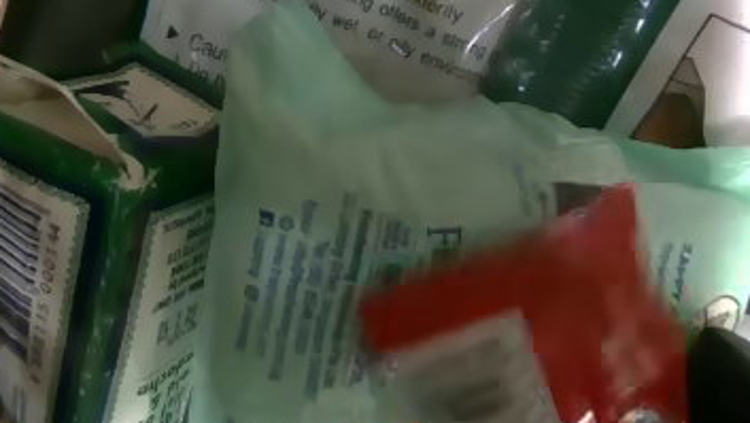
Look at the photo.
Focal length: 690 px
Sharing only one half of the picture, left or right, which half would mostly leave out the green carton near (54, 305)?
right
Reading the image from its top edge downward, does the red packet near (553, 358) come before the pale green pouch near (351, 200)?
no
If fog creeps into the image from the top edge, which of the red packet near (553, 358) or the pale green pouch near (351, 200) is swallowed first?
the pale green pouch
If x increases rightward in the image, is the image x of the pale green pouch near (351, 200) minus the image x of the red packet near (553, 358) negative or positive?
negative
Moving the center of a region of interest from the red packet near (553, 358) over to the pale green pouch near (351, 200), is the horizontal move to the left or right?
left
